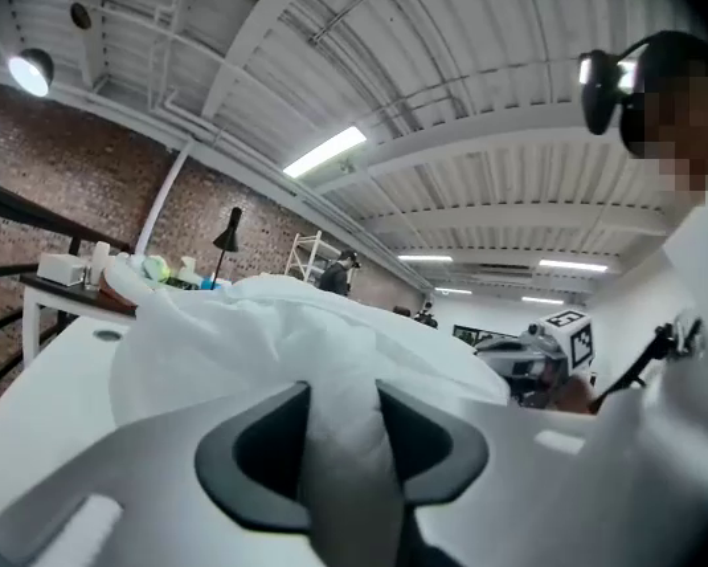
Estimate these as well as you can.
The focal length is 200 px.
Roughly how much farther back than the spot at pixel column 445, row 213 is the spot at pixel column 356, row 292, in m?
1.48 m.
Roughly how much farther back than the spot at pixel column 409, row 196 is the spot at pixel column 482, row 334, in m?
1.90 m.
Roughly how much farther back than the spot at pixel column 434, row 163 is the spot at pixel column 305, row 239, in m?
0.93 m.
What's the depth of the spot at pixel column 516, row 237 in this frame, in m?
3.31 m.
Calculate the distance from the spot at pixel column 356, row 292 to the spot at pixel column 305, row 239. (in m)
1.95 m.
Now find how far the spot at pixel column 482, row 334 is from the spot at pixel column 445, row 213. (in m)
3.78 m.
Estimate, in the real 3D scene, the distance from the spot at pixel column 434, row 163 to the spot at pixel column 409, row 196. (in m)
0.86 m.
